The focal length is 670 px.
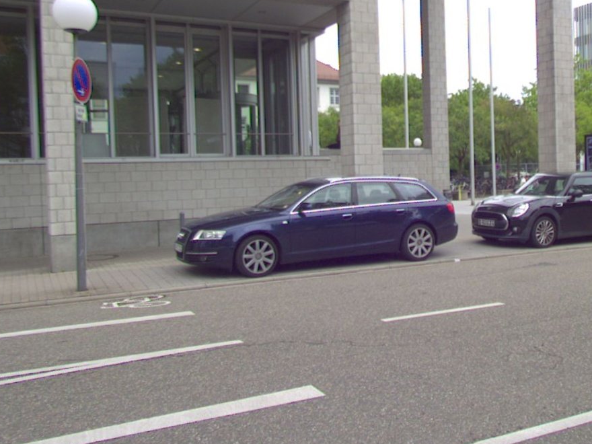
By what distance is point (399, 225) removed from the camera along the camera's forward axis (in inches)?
436

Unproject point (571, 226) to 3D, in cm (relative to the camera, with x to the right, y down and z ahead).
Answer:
(542, 10, 1260)

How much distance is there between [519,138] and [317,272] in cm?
3307

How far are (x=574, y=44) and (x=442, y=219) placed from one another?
270 inches

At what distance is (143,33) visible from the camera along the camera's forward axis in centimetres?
1754

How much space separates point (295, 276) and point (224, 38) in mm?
9560

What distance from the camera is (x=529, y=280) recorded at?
856 cm

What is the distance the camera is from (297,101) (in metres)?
15.9

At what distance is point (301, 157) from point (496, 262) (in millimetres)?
6205

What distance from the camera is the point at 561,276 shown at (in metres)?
8.86

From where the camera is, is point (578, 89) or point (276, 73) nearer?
point (578, 89)

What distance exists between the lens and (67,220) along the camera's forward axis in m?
11.4

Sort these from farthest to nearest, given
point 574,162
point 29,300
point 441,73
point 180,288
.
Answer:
point 441,73, point 574,162, point 180,288, point 29,300

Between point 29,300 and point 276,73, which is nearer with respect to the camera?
point 29,300

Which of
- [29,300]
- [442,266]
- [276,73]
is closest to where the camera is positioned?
[29,300]

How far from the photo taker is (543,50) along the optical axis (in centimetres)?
1541

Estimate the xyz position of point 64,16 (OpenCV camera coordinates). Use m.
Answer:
(-3.03, -2.67, 9.44)

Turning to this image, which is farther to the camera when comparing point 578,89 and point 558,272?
point 578,89

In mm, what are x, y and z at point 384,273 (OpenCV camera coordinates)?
(1351, 759, 10118)

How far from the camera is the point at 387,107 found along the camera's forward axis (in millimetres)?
13381

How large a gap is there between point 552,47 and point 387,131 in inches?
202

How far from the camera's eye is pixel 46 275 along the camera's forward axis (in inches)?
431

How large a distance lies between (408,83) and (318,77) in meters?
17.0
